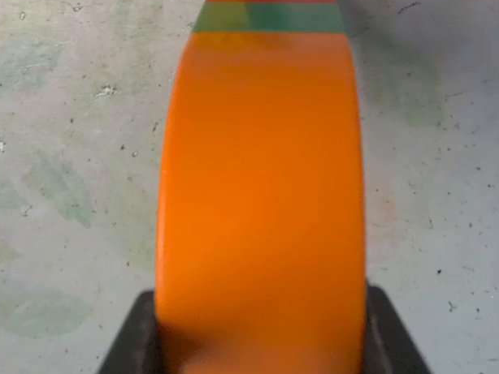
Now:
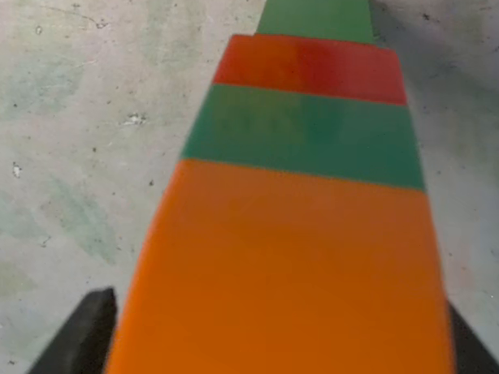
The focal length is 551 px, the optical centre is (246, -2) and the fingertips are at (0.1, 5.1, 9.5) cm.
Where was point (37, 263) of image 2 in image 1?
[19, 232]
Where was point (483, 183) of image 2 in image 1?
[399, 125]
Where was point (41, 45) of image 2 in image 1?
[24, 29]
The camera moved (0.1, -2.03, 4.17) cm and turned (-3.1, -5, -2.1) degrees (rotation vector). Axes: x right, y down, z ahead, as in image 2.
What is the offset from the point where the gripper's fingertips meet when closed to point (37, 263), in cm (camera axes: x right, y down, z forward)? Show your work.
Match in image 1: (19, 232)
Lens distortion: small
Corrected for the turn = (19, 232) rotated by (3.1, 5, 2.1) degrees = (70, 184)
Disparity in y = 184 - 263 = -79 px
Pixels from centre = 184 - (-2) = 186 px
Depth = (focal length × move down - pixels from centre × move ahead) / disparity = (551 × (-2.03) - 186 × 4.17) / (-79) = (-1118.53 - 775.62) / (-79) = -1894.15 / (-79) = 24.0 cm
Right of the camera ≈ -9.2 cm
Down from the camera ≈ 10.8 cm
From the fingertips = (right, down, depth) - fingertips = (-9.2, 10.8, 24.0) - (0.1, 5.1, 9.5) = (-9.3, 5.7, 14.5) cm
Would closing now pinch that exact spot? no
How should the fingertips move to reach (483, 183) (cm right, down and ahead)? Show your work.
Match in image 1: (399, 125)
Lens distortion: small
Corrected for the turn = (399, 125) rotated by (3.1, 5, 2.1) degrees = (446, 104)
Disparity in y = 104 - 183 = -79 px
Pixels from centre = 104 - (-2) = 106 px
Depth = (focal length × move down - pixels from centre × move ahead) / disparity = (551 × (-2.03) - 106 × 4.17) / (-79) = (-1118.53 - 442.02) / (-79) = -1560.55 / (-79) = 19.8 cm
Right of the camera ≈ 8.5 cm
Down from the camera ≈ 6.2 cm
From the fingertips = (right, down, depth) - fingertips = (8.5, 6.2, 19.8) - (0.1, 5.1, 9.5) = (8.4, 1.1, 10.3) cm
Would closing now pinch that exact spot? no
